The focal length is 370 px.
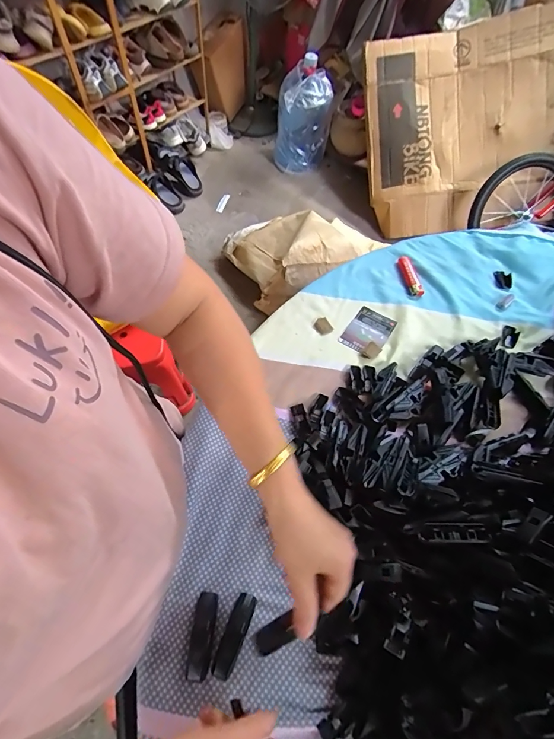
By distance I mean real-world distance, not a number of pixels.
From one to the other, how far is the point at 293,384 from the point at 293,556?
0.792ft

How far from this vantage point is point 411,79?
1.814 m

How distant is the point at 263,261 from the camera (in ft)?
5.324

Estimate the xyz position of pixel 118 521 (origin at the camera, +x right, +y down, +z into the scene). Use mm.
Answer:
(-103, 99, 241)

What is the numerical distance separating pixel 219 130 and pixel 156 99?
1.559 ft

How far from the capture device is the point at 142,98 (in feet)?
6.191

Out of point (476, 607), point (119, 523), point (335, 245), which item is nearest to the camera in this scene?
point (119, 523)

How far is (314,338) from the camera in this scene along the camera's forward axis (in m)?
0.565

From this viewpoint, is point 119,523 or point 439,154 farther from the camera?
point 439,154

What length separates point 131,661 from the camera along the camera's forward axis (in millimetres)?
313

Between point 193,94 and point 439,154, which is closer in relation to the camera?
point 439,154

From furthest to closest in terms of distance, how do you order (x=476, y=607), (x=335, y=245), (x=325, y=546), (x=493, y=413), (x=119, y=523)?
(x=335, y=245) > (x=493, y=413) > (x=476, y=607) > (x=325, y=546) > (x=119, y=523)

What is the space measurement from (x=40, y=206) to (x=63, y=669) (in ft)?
0.924

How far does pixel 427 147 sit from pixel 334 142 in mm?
727

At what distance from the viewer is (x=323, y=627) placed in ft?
1.232

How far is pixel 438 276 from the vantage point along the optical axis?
0.645m

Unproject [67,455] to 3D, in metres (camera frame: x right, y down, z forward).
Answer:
(-0.103, 0.042, 0.182)

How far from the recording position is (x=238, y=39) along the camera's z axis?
221.6cm

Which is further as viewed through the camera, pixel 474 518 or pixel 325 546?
pixel 474 518

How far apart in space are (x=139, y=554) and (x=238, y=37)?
285.9cm

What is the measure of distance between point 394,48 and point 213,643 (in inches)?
96.34

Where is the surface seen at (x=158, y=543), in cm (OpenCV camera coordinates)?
(-9.8, 14.4, 30.6)

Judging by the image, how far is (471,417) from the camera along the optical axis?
0.492 m
